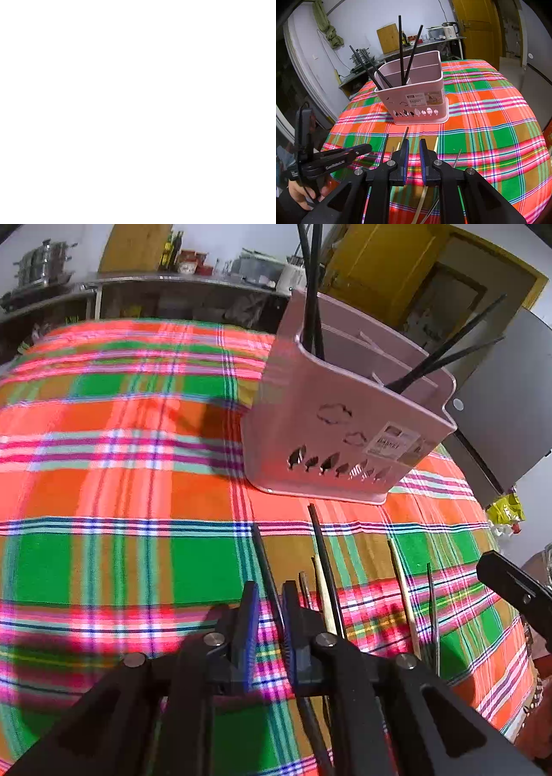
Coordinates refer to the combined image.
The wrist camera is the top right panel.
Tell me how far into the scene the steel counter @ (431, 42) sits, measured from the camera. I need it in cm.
About 106.0 cm from the camera.
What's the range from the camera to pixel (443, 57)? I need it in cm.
Close to 140.2 cm.
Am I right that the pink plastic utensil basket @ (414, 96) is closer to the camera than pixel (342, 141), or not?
Yep.
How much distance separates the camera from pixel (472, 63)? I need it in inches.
16.4 in or so.
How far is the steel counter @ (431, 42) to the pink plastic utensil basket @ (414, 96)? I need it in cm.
122.4 cm
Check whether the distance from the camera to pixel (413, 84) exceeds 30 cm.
Nope.
